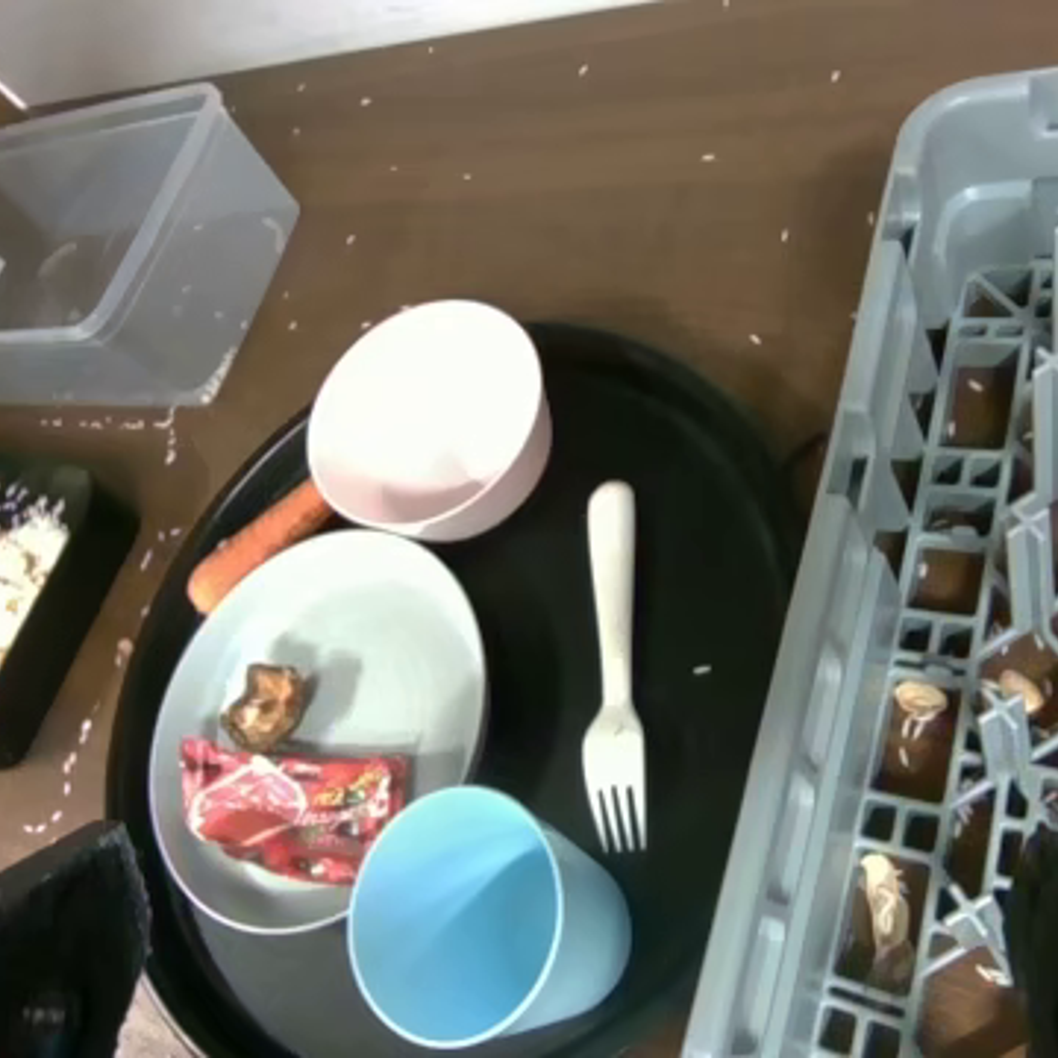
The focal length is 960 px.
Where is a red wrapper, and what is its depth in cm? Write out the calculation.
Position in the image: (292, 809)
Opposite edges: (284, 873), (294, 756)
Size in pixels = √((294 − 284)² + (873 − 756)²) = 117 px
Actual size ≈ 5.1 cm
Distance from the camera = focal length × actual size ÷ size in pixels = 960 × 5.1 ÷ 117 = 41.8 cm
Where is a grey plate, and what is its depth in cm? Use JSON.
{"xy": [351, 612], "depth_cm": 47.2}
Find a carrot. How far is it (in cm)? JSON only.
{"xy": [298, 512], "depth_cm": 49.6}
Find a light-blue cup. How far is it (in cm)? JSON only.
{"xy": [489, 912], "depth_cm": 36.0}
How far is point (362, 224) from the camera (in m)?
0.626
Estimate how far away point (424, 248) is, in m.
0.588
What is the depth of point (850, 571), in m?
0.306
